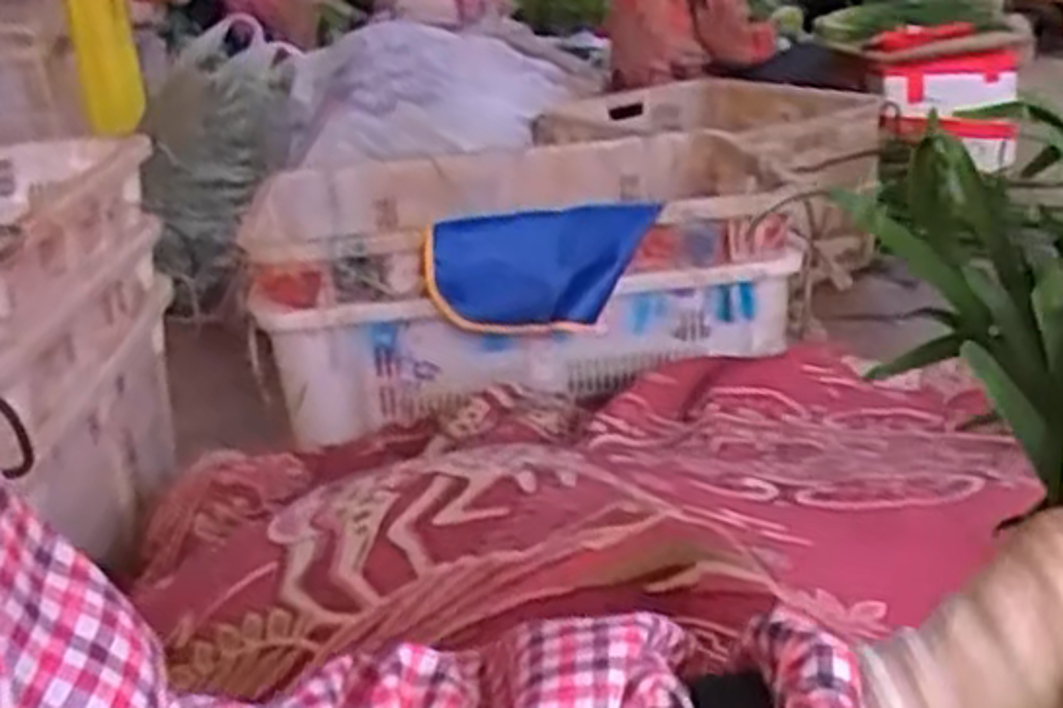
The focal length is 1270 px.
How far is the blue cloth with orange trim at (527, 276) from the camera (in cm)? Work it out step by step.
Opposite edges: (423, 239), (656, 221)
Actual size ≈ 26.0 cm
Apparent size = √((656 − 423)² + (239 − 221)²) = 234 px
Depth = focal length × actual size / apparent size = 1270 × 26.0 / 234 = 141.1 cm
